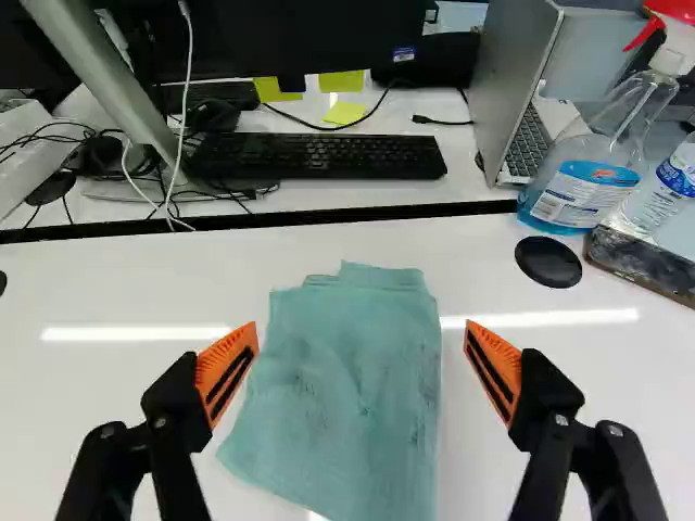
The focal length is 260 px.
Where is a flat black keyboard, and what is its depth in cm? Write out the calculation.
Pixel: (326, 160)
Edges: (192, 156), (442, 156)
Size in pixels = 442 - 192 = 250 px
Actual size: about 43.3 cm
Distance = focal length * actual size / size in pixels = 260 * 43.3 / 250 = 45.0 cm
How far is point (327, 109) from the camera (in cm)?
57.7
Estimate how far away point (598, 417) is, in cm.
26.6
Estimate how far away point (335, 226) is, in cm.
40.8
